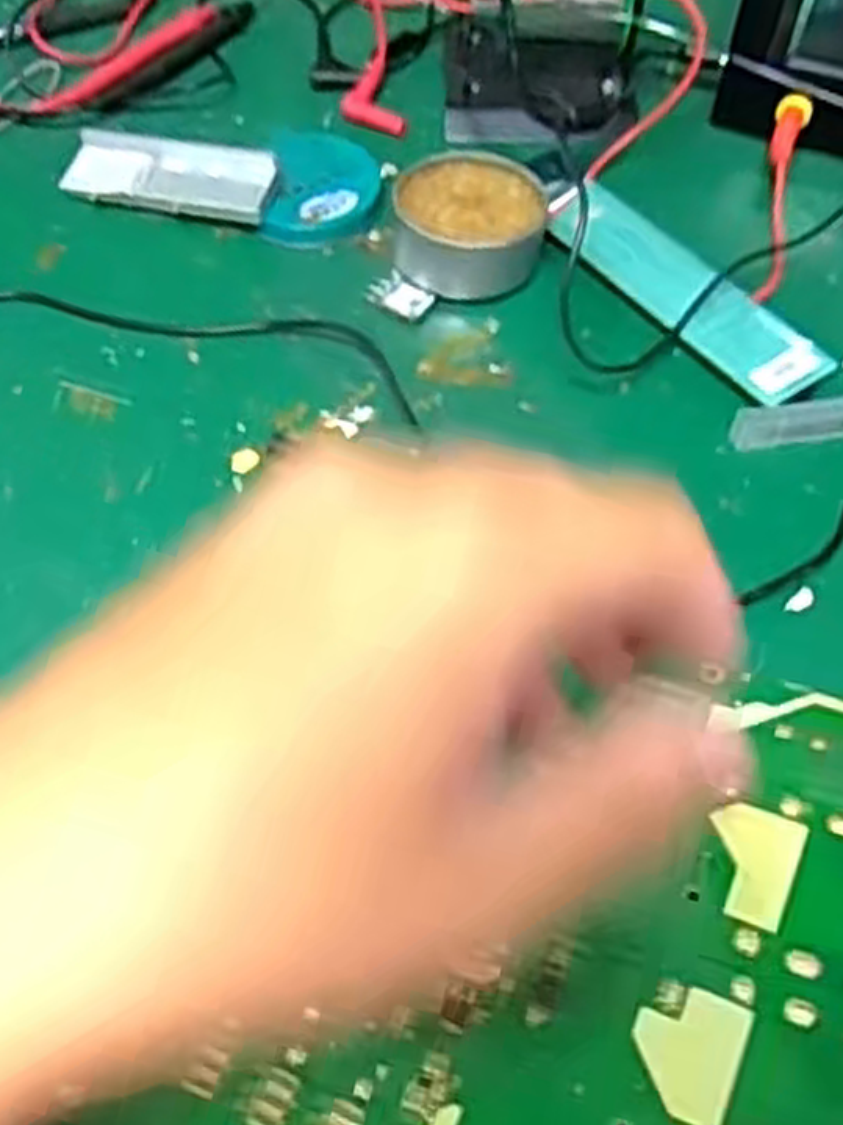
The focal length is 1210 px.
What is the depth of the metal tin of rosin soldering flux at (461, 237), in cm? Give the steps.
Opposite edges: (391, 225), (547, 225)
Physical span ≈ 6.7 cm
Apparent span = 547 - 391 = 156 px
Distance from the camera = focal length * physical span / apparent span = 1210 * 6.7 / 156 = 52.0 cm
